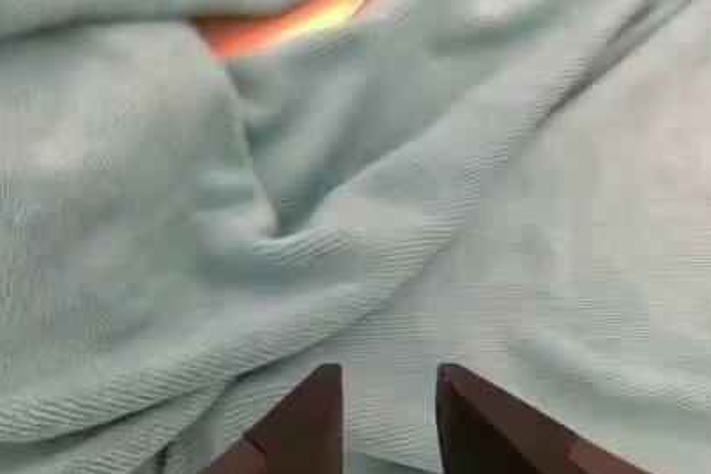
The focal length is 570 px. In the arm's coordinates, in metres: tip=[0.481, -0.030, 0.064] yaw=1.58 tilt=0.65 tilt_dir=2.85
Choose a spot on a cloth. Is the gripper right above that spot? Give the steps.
Cloth: at (543, 181)
Spot straight below the gripper: (331, 415)
Gap right in the picture ≈ 0.080 m
Gap up in the picture ≈ 0.085 m
Picture right, in the arm's axes = (cos(yaw), sin(yaw)) = (cos(1.58), sin(1.58)) = (-0.009, 1.000)
Picture up, in the arm's axes = (-sin(yaw), cos(yaw)) = (-1.000, -0.009)
Move = gap right × picture right + gap up × picture up = 0.080 × (-0.009, 1.000) + 0.085 × (-1.000, -0.009) = (-0.086, 0.079) m
Target = tip + move = (0.481, -0.030) + (-0.086, 0.079) = (0.395, 0.049) m
Distance to move = √((-0.086)² + 0.079²) = 0.117 m
Lined up (within 0.02 m)? 0.117 ≥ 0.02, so no
